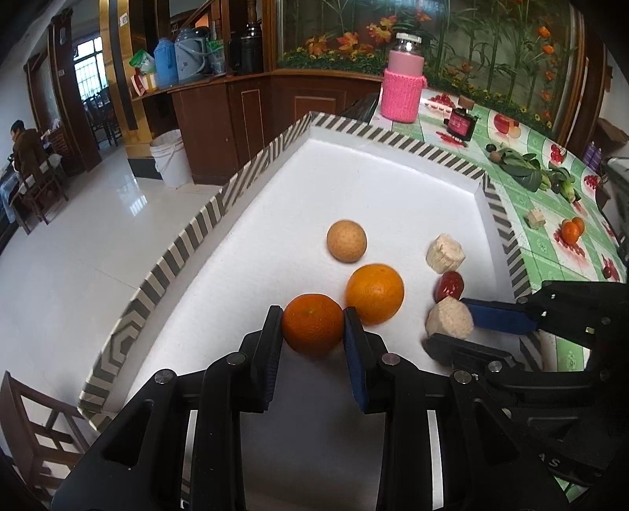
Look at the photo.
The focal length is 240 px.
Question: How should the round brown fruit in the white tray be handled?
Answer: Grip it gently so it doesn't crack.

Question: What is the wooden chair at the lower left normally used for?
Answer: It is normally used for sitting on.

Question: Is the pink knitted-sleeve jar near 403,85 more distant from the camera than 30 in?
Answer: No.

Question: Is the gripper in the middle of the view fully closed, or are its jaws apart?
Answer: Its jaws are apart, with an orange fruit between the tips.

